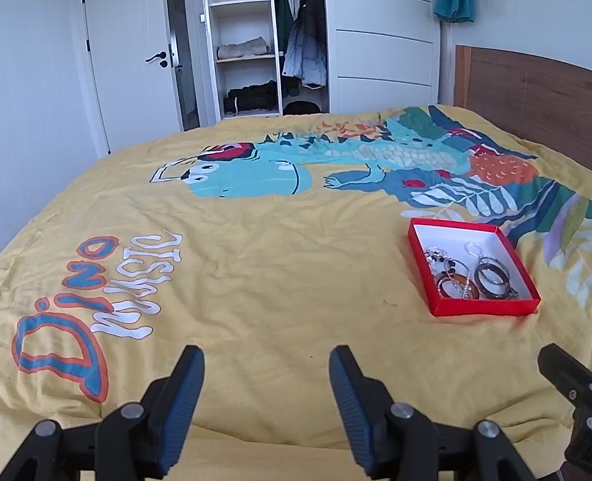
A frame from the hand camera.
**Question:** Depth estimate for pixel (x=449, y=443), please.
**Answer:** 6.4 centimeters.

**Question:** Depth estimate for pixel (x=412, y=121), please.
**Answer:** 122.3 centimeters.

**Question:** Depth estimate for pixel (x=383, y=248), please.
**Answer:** 53.0 centimeters.

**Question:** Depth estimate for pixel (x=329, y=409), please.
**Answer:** 28.1 centimeters.

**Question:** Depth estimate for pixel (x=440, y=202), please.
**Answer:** 66.5 centimeters.

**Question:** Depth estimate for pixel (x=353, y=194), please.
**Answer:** 69.8 centimeters.

